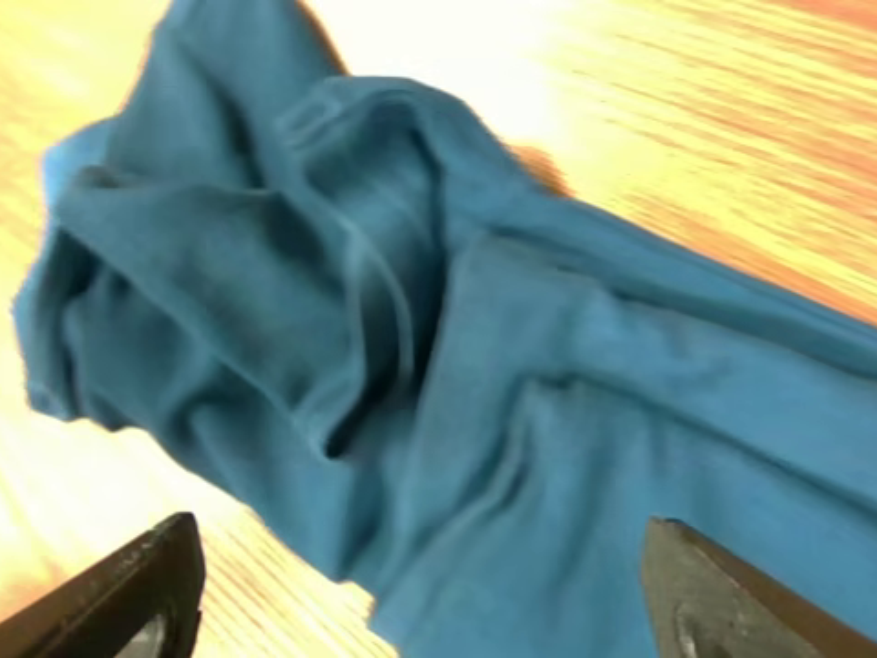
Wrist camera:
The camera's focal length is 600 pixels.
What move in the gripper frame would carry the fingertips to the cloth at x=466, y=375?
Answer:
Right: 1.0 centimeters, down: 2.6 centimeters and forward: 10.2 centimeters.
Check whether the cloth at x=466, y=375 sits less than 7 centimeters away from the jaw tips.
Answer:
No.
